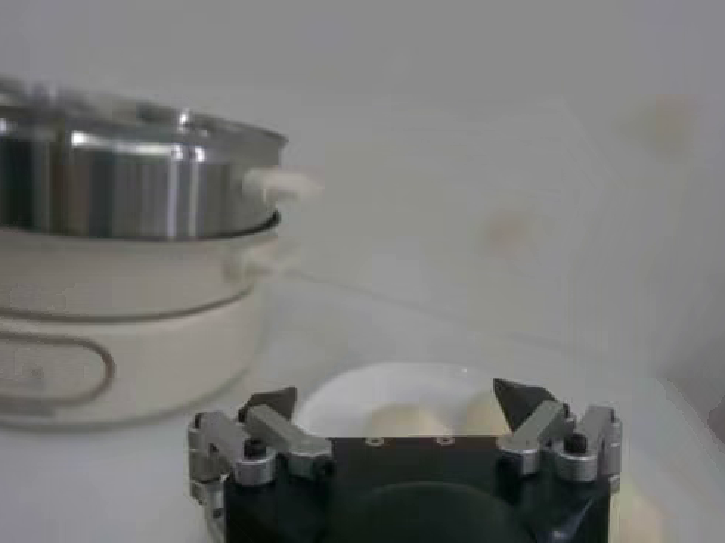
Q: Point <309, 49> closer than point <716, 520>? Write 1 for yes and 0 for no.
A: 0
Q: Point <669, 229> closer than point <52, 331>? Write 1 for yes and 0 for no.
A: 0
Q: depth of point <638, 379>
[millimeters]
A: 645 mm
